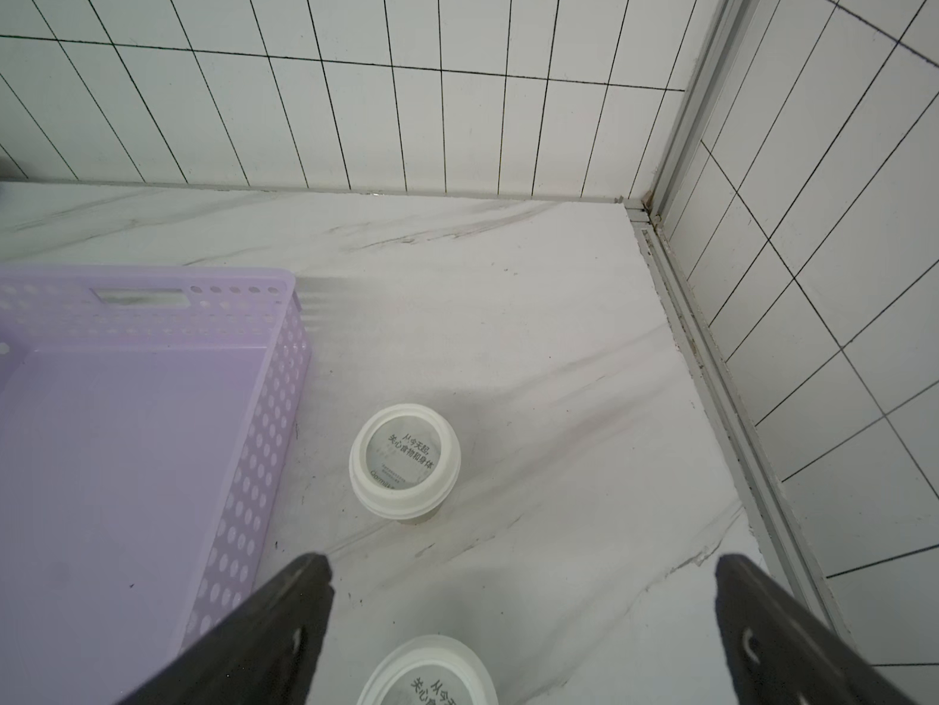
remaining end effector advance to the yogurt cup near (405, 457) ... 0.147 m
side shift to align with the basket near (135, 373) ... Left: 0.341 m
the yogurt cup near (405, 457) sideways distance from gripper ... Left: 0.081 m
gripper advance to level with the basket ... 0.237 m
